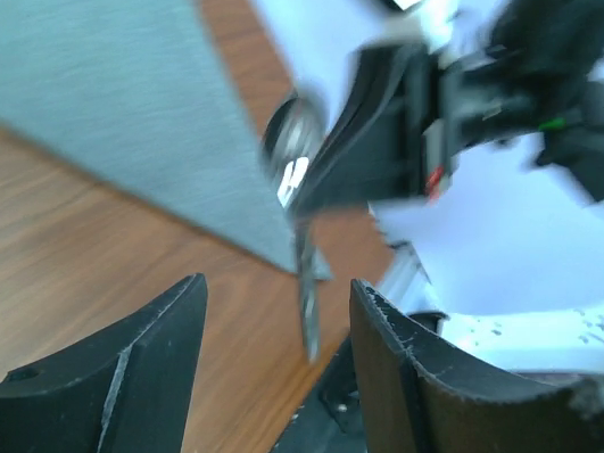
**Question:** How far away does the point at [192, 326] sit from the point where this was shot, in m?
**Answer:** 0.130

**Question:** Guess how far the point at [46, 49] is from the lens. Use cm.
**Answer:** 43.7

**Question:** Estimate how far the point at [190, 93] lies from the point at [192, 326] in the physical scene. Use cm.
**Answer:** 49.6

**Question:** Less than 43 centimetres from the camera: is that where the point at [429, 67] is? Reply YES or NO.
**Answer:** YES

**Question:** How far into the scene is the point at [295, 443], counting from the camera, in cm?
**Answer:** 53.0

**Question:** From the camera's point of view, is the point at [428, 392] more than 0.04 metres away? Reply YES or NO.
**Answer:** YES

